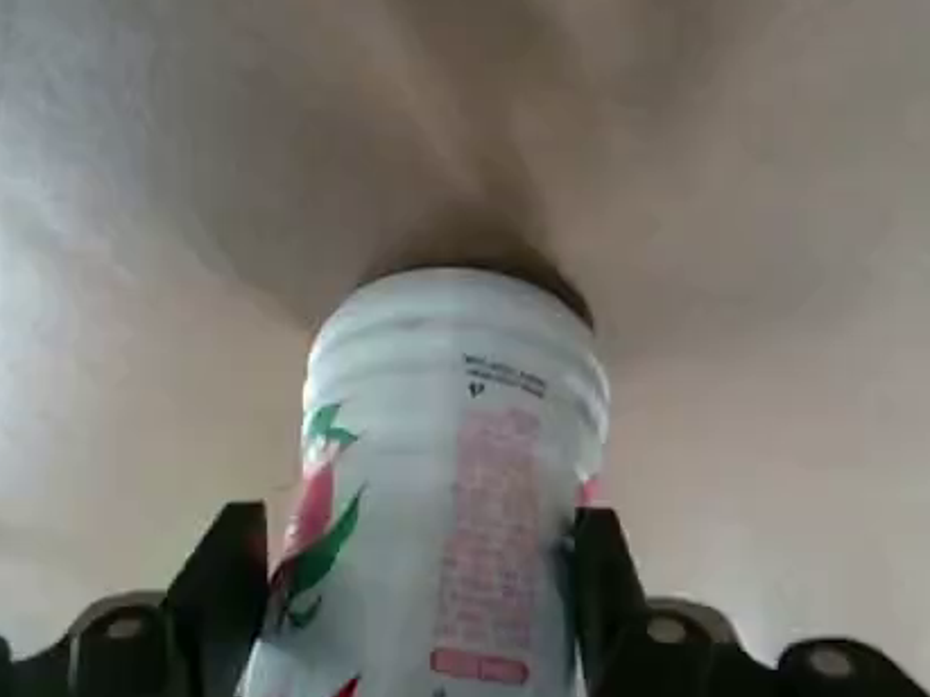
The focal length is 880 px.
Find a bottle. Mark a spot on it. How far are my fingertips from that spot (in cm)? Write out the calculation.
Where the fingertips would meet: pixel (423, 541), depth ≈ 15.6 cm
Bottle: pixel (412, 661), depth ≈ 12.0 cm
Forward = object depth - fingertip depth = 12.0 - 15.6 = -3.6 cm
Right of the fingertips ≈ 0.0 cm
Down from the fingertips ≈ 0.5 cm
Total distance = √(forward² + right² + down²) = √((-3.6)² + 0.0² + 0.5²) = 3.6 cm
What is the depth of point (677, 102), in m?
0.136
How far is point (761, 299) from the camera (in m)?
0.175
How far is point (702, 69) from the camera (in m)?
0.130
